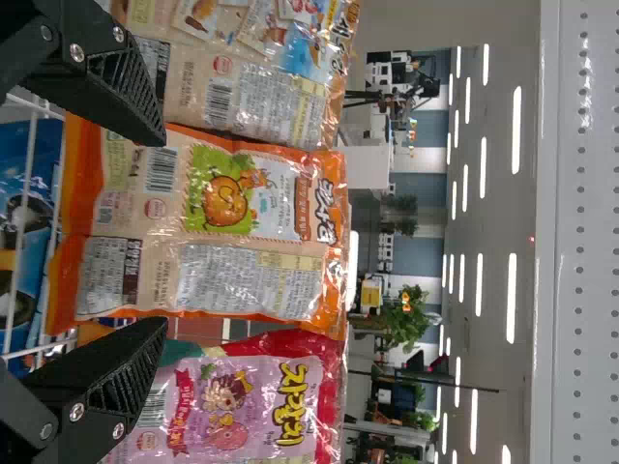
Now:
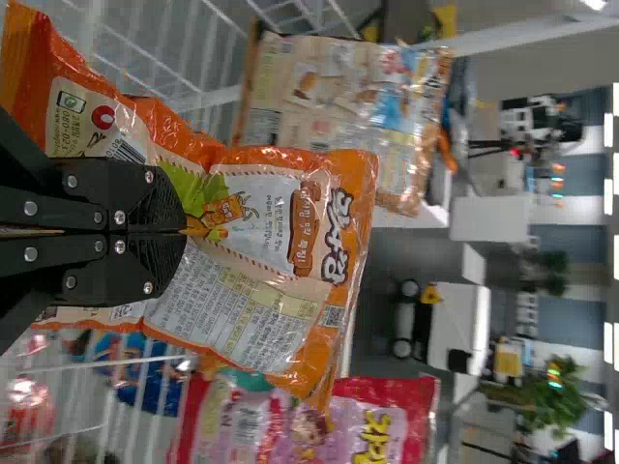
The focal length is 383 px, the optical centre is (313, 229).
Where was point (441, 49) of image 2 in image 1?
out of view
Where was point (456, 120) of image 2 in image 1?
hidden
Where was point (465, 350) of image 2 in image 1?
hidden
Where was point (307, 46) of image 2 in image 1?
out of view
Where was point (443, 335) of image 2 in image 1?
hidden
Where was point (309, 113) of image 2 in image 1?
[207, 48]
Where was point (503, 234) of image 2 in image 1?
[368, 182]
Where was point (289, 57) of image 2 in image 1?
out of view
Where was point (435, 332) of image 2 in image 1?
hidden
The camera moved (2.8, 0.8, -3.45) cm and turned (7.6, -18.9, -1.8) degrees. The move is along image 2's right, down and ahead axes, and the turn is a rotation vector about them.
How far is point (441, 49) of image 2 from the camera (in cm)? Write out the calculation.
Same point in image 1: out of view, so can't triangulate
Depth ≈ 35.6 cm
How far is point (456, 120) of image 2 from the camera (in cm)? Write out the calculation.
Same point in image 1: hidden, so can't triangulate
Depth ≈ 151.9 cm
